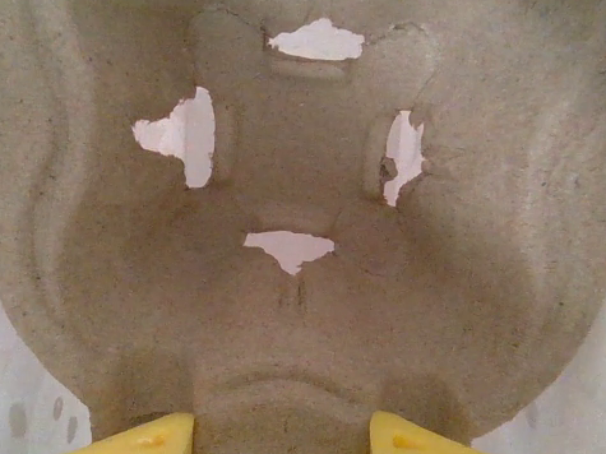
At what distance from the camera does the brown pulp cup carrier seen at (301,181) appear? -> About 4.5 inches.
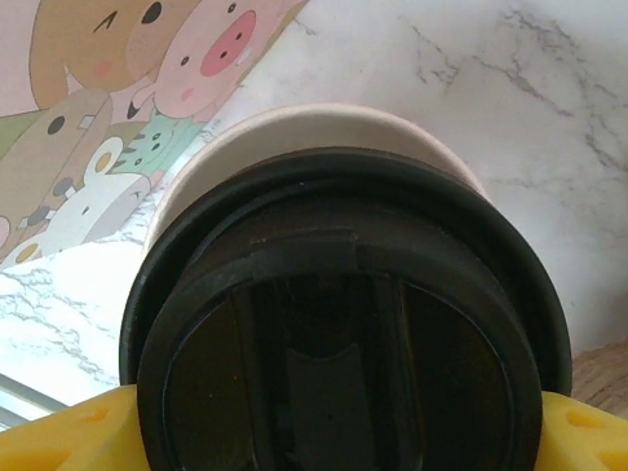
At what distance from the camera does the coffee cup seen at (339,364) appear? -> About 3.3 inches.
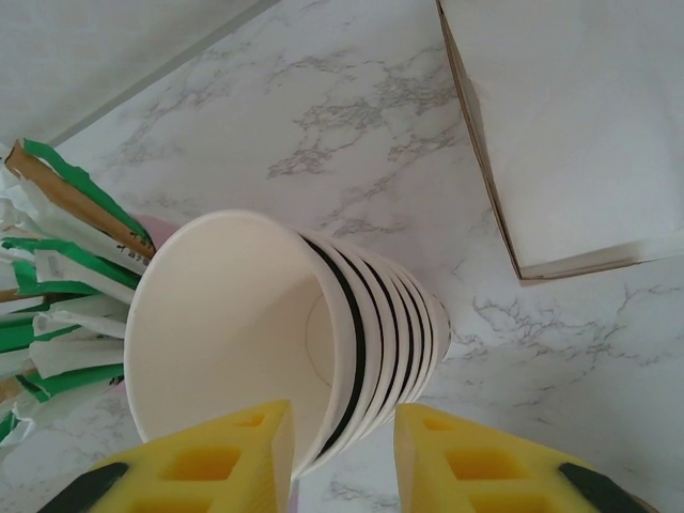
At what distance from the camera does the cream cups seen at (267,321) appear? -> About 7.7 inches.
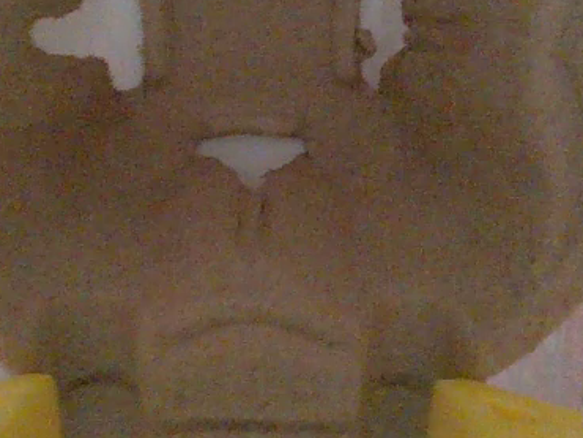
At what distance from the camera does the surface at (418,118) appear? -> About 4.3 inches.
